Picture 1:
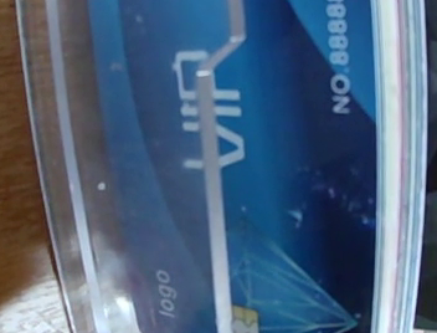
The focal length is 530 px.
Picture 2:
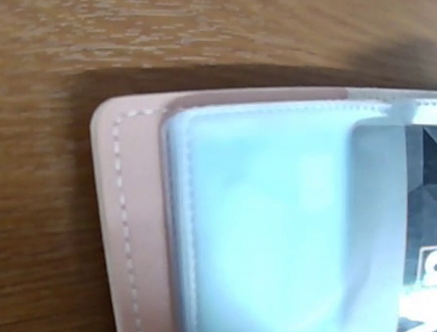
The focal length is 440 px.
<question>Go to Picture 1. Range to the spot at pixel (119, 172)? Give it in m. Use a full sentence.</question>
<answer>The spot at pixel (119, 172) appears at a camera distance of 0.097 metres.</answer>
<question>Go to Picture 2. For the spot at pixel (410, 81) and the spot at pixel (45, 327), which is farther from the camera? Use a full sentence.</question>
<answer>Between the spot at pixel (410, 81) and the spot at pixel (45, 327), the object deeper in the scene is the spot at pixel (410, 81).</answer>
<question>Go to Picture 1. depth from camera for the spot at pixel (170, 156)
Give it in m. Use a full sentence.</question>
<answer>The estimated depth of the spot at pixel (170, 156) from the camera is 0.086 metres.</answer>
